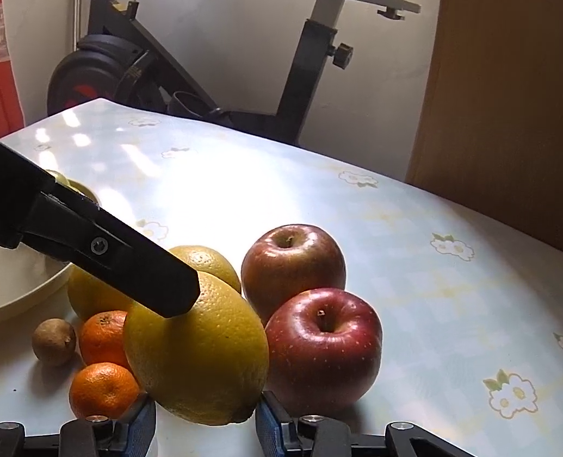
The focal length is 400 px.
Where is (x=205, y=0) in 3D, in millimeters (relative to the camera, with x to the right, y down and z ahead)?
(-190, -702, 1082)

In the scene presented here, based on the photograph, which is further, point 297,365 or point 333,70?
point 333,70

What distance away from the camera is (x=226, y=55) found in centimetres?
115.3

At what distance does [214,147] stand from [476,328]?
1.155 ft

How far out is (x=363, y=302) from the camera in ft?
0.651

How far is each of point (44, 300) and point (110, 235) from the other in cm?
19.0

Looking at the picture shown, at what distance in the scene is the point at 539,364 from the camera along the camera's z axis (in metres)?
0.250

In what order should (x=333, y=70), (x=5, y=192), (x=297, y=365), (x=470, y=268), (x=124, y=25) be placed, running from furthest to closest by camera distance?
(x=333, y=70) → (x=124, y=25) → (x=470, y=268) → (x=297, y=365) → (x=5, y=192)

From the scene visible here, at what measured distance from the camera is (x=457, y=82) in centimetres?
41.8

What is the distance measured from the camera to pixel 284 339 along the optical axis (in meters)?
0.179

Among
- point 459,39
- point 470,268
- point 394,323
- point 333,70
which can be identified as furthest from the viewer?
point 333,70

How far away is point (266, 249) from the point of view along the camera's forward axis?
23.7 cm

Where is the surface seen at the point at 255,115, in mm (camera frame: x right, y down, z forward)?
(-52, -258, 900)

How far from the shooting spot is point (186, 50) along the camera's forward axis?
1187 mm

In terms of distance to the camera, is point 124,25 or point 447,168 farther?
point 124,25

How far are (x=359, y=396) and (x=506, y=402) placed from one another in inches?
4.89

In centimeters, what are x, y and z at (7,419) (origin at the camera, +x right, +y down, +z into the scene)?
(-14.9, 10.1, 16.7)

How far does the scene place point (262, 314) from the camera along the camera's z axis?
23.0 cm

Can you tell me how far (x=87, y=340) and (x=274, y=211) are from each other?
0.217 m

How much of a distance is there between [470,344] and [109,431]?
25.2 cm

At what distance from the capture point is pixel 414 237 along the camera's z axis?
36.7 centimetres

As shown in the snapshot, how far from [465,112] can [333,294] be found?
346 mm
